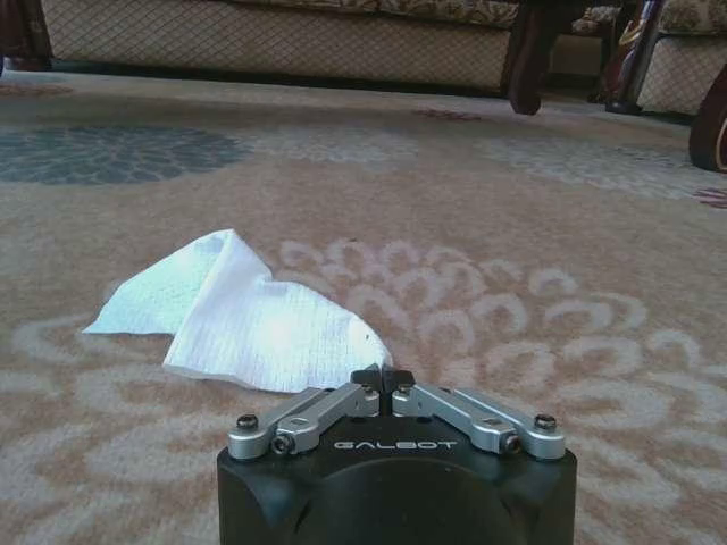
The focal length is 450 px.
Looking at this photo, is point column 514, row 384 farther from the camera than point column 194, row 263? nope
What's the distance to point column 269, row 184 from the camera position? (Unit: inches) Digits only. 21.2
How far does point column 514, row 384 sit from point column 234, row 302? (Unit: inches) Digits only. 6.4
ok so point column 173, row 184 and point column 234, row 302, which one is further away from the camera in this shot point column 173, row 184
